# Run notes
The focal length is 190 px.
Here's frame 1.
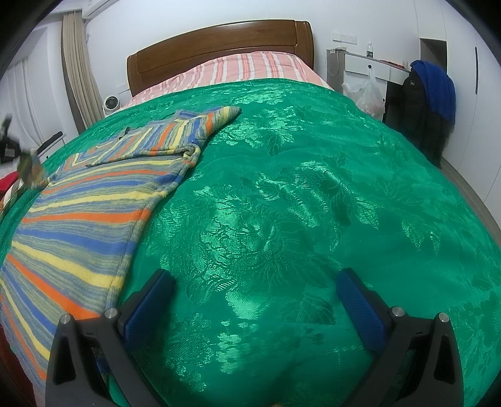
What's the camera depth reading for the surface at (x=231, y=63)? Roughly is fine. 109 cm from the camera.
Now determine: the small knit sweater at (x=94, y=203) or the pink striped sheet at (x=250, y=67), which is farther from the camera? The farther one is the pink striped sheet.
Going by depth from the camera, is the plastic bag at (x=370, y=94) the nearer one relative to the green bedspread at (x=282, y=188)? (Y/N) N
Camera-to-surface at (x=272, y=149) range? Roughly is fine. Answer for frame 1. 20 cm.
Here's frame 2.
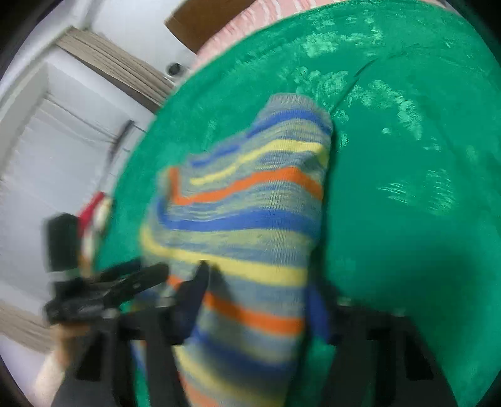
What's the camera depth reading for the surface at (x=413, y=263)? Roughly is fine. Estimated at 7 cm.
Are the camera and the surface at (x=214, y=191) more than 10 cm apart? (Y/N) Y
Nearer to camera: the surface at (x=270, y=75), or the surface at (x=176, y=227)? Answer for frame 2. Should be the surface at (x=176, y=227).
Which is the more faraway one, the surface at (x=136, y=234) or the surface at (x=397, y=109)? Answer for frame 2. The more distant is the surface at (x=136, y=234).
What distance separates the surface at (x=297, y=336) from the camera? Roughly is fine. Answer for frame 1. About 7 cm from the camera.
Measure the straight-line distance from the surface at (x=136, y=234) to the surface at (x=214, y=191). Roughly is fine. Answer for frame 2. Looks like 23 cm.
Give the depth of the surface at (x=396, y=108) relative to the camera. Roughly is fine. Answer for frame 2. Depth: 10 cm.
